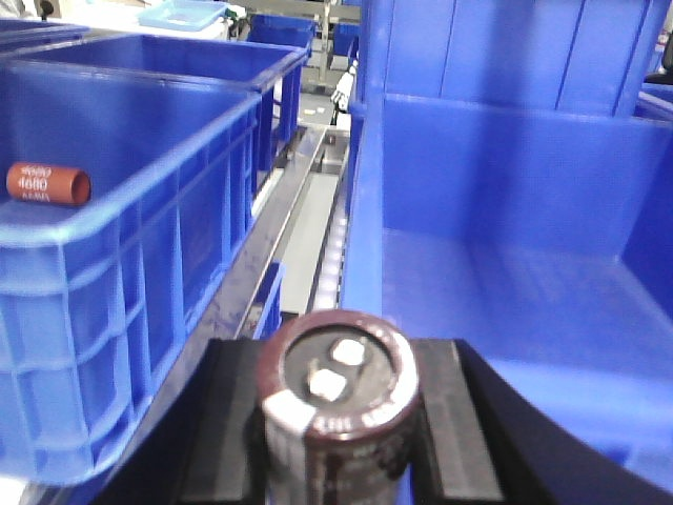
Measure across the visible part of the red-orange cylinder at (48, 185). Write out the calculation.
True size ≈ 4.3 cm
Edge pixels: (46, 202), (51, 166)
Size in pixels = √((51 - 46)² + (202 - 166)²) = 36 px
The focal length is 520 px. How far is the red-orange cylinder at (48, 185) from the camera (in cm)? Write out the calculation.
Depth = focal length × true size / size in pixels = 520 × 4.3 / 36 = 62.1 cm
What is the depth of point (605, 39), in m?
0.56
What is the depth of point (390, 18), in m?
0.56
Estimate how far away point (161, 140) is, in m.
0.63
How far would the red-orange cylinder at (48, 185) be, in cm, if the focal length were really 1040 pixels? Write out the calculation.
Depth = focal length × true size / size in pixels = 1040 × 4.3 / 36 = 124.2 cm
